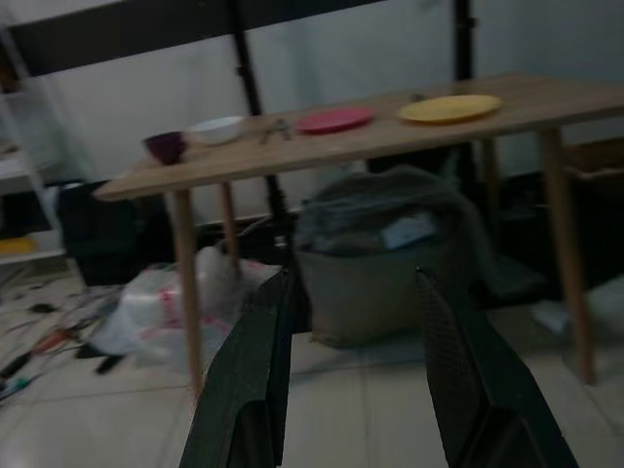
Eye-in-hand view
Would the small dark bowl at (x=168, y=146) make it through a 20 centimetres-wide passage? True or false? True
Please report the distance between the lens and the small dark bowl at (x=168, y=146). 87.8 centimetres
